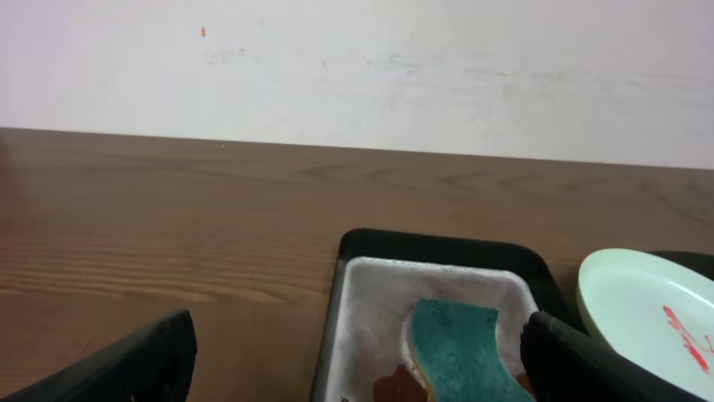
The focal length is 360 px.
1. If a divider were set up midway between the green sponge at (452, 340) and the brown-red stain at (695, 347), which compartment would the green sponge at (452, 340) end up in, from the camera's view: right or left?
left
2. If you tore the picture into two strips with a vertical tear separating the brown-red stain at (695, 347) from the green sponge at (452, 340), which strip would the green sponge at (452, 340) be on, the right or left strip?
left
